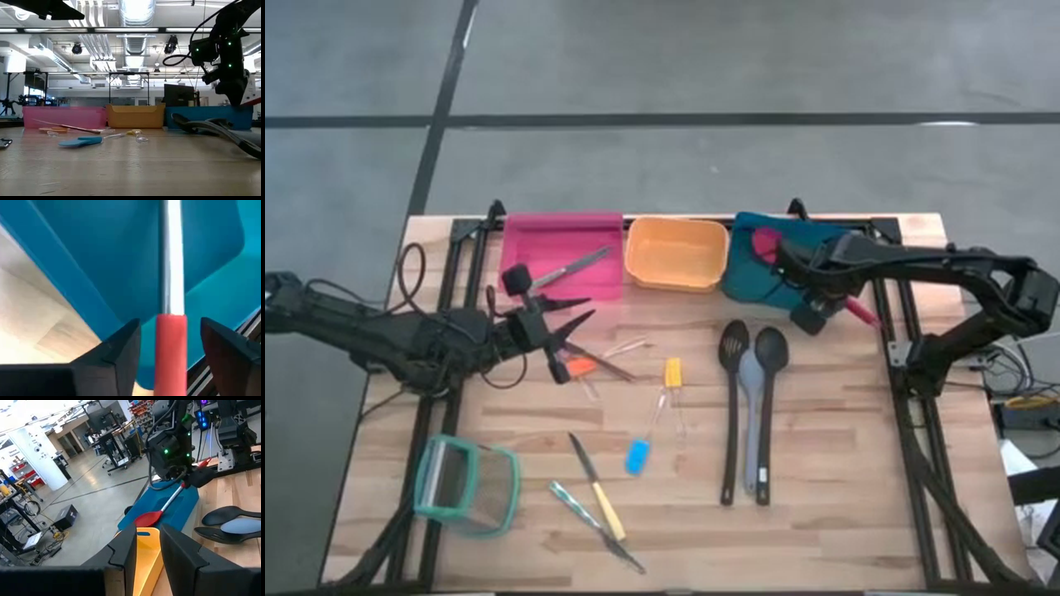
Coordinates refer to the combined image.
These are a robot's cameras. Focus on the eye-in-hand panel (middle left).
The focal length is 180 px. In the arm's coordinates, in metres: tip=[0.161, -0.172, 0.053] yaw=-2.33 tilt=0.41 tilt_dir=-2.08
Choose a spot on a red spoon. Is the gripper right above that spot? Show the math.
Red spoon: pixel (169, 298)
Going straight down, the gripper lands at: (174, 327)
Error right in the picture ≈ -0.005 m
Error up in the picture ≈ 0.020 m
Picture right, in the arm's axes = (cos(yaw), sin(yaw)) = (cos(-2.33), sin(-2.33)) = (-0.688, -0.725)
Picture up, in the arm's axes = (-sin(yaw), cos(yaw)) = (0.725, -0.688)
Move = error right × picture right + error up × picture up = -0.005 × (-0.688, -0.725) + 0.020 × (0.725, -0.688) = (0.018, -0.010) m
New position = tip + move = (0.161, -0.172) + (0.018, -0.010) = (0.179, -0.182) m
Distance to move = √(0.018² + (-0.010)²) = 0.021 m
Lined up (within 0.02 m)? 0.021 ≥ 0.02, so no
